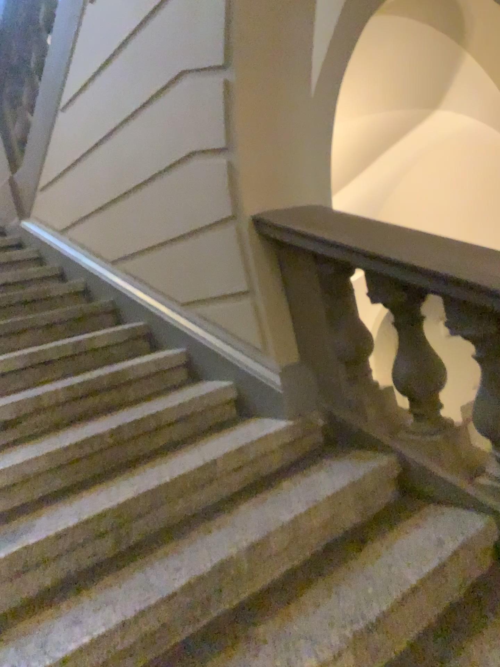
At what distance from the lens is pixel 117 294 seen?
3.03 meters

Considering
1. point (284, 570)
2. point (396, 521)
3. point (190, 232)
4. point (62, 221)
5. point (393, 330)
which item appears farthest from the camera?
point (62, 221)

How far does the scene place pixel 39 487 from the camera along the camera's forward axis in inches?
73.5

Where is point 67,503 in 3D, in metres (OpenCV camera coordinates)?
(-0.57, 0.56, 1.76)

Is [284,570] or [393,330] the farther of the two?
[393,330]

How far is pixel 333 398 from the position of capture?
2164 mm

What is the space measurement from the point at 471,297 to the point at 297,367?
2.68 feet

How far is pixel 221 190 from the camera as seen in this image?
7.25 ft

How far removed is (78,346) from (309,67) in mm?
1611

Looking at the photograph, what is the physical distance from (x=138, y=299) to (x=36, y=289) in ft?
2.76

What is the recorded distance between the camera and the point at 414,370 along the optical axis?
73.9 inches

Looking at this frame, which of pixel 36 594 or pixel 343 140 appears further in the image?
pixel 343 140

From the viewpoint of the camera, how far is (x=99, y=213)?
10.3 ft

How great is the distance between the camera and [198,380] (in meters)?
2.58

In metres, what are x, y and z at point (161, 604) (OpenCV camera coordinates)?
(-0.21, 0.69, 1.37)

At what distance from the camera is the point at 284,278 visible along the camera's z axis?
2219 millimetres

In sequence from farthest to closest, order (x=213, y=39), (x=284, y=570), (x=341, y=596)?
1. (x=213, y=39)
2. (x=284, y=570)
3. (x=341, y=596)

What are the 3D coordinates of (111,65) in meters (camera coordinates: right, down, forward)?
(-0.65, -1.25, 2.67)

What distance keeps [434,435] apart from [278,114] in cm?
134

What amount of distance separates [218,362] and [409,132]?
10.7ft

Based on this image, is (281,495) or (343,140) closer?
(281,495)

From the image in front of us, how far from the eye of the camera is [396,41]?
3.70 m

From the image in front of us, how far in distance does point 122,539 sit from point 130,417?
0.51 m
